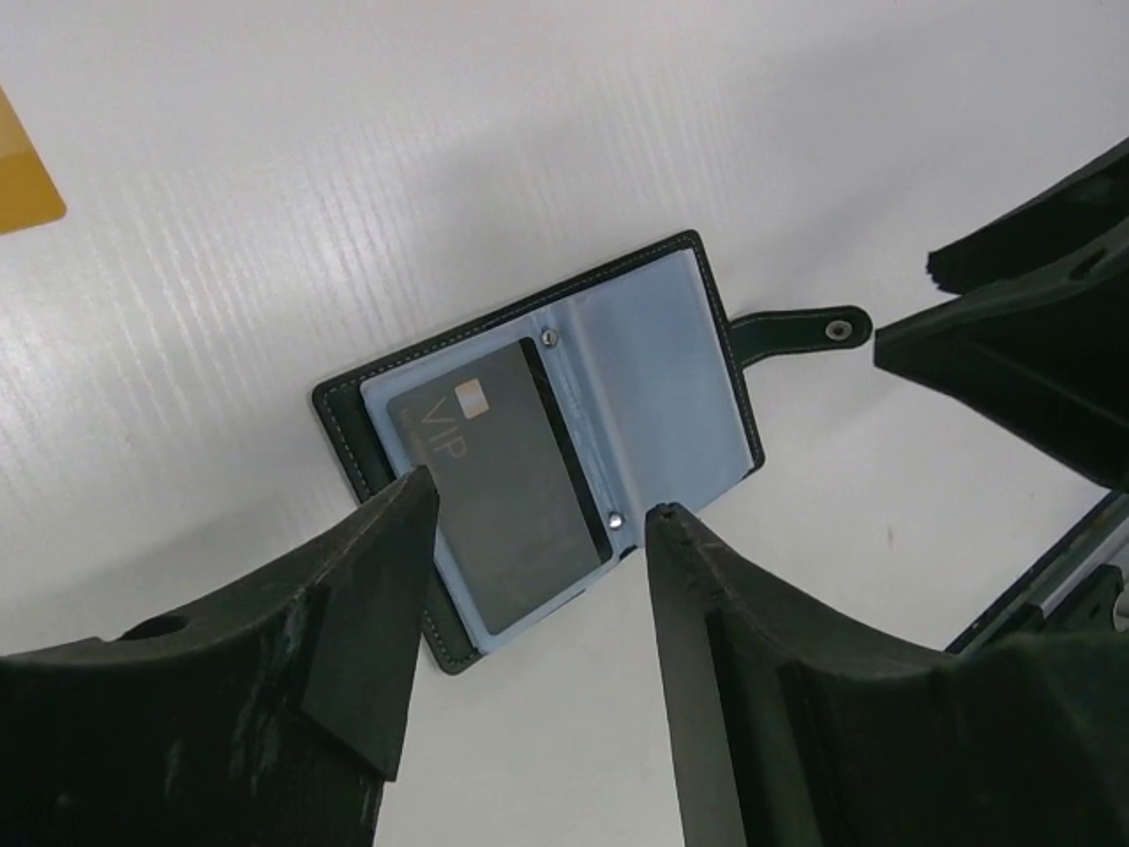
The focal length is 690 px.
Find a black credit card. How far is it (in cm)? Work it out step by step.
Location: (484, 424)
Endpoints: (457, 369), (557, 593)
Apparent span = sqrt((557 - 457)**2 + (593 - 369)**2) = 245 px
True span ~ 8.4 cm
Depth = focal length * true span / apparent span = 690 * 8.4 / 245 = 23.7 cm
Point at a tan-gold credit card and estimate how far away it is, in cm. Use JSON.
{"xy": [29, 194], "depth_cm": 16.5}
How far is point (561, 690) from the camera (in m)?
0.253
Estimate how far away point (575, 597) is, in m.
0.253
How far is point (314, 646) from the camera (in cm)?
8.2
